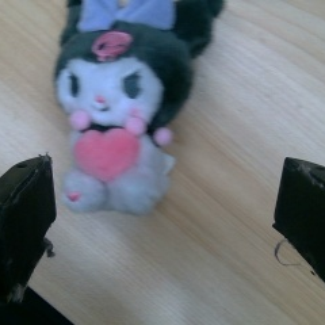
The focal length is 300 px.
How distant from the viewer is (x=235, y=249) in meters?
0.187

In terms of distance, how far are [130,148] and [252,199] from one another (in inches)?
3.57

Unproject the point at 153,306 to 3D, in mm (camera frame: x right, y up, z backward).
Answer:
(-6, -91, -186)

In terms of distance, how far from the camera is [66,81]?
0.473ft

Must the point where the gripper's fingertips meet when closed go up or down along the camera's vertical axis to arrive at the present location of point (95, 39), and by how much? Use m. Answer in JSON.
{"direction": "up", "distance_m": 0.065}

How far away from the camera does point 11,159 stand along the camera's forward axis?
181 mm

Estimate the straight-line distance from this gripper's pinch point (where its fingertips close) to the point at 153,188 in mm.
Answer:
24

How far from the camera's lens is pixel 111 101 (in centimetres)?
13.7

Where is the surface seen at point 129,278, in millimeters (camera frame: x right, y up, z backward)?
(-21, -73, -185)

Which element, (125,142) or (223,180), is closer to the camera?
(125,142)

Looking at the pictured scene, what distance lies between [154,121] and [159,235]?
77 millimetres

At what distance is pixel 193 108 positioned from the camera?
0.603ft

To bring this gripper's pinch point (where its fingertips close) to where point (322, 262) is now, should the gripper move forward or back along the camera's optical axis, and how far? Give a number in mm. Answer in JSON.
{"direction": "back", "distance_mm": 32}

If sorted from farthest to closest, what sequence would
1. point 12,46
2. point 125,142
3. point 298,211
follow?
1. point 12,46
2. point 125,142
3. point 298,211

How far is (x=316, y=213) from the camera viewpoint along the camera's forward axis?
82mm

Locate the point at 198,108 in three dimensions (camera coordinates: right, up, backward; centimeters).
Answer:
(2.2, 3.3, -18.4)

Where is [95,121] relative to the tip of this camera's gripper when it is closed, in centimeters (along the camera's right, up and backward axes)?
(-3.3, 2.7, -3.0)

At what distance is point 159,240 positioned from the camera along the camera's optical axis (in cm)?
18.5

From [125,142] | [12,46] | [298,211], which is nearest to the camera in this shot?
[298,211]

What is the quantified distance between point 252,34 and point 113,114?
0.106 metres

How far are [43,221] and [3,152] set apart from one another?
117mm

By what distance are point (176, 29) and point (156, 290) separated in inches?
6.01

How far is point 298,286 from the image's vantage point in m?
0.188

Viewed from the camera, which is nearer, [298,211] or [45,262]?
[298,211]

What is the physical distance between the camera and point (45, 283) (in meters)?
0.183

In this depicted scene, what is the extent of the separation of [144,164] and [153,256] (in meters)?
0.073

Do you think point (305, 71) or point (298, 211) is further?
point (305, 71)
